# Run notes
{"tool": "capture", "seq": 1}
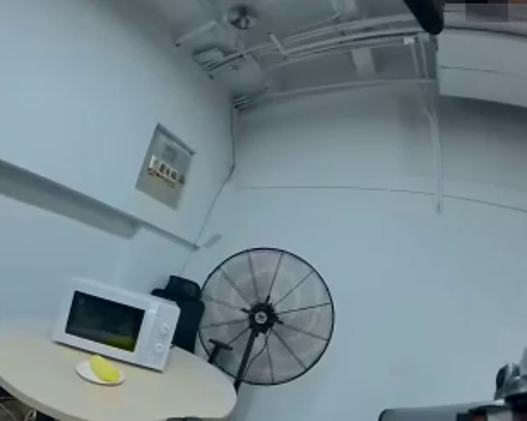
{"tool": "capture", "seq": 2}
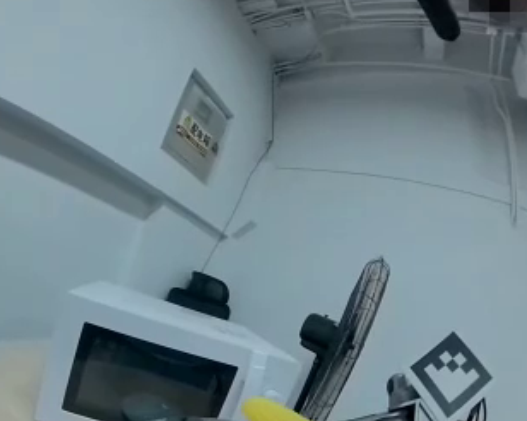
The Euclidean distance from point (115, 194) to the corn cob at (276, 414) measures 132cm.
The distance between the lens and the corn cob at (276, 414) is 22cm.
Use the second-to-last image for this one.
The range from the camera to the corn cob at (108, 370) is 54cm.
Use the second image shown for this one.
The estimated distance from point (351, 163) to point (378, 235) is 55cm.
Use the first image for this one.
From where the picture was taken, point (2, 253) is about 100cm away.
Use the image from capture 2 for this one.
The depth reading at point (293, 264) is 176cm.
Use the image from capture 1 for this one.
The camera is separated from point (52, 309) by 123cm.
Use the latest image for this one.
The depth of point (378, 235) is 167cm.
